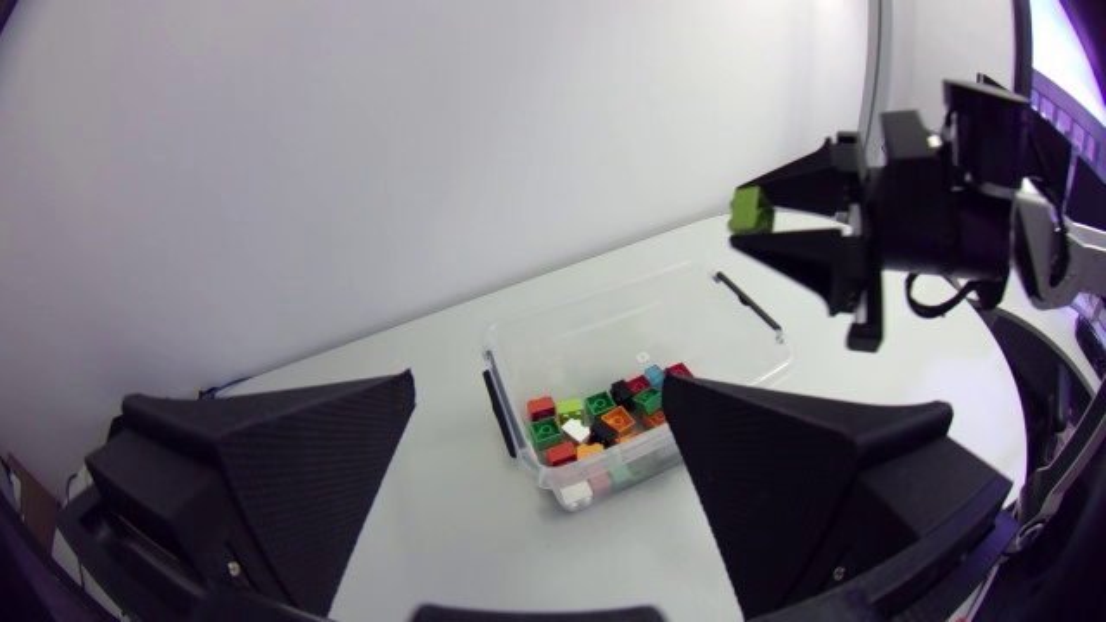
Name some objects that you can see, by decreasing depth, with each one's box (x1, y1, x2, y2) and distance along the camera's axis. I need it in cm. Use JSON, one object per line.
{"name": "green block", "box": [586, 392, 615, 420], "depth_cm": 49.1}
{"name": "black block", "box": [610, 380, 634, 411], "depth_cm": 48.4}
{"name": "green block", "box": [556, 399, 584, 423], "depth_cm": 47.5}
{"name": "clear plastic container", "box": [484, 263, 791, 511], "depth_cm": 46.6}
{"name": "orange block", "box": [601, 406, 634, 437], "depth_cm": 46.1}
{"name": "red block", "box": [527, 396, 556, 422], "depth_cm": 45.8}
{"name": "green block", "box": [632, 387, 662, 415], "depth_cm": 45.0}
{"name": "black block", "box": [591, 420, 617, 447], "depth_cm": 44.0}
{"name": "green block", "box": [531, 418, 563, 451], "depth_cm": 43.9}
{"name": "red block", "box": [546, 441, 577, 466], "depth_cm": 42.6}
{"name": "white block", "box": [560, 480, 593, 510], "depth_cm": 38.0}
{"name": "green block", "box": [729, 187, 774, 233], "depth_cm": 22.3}

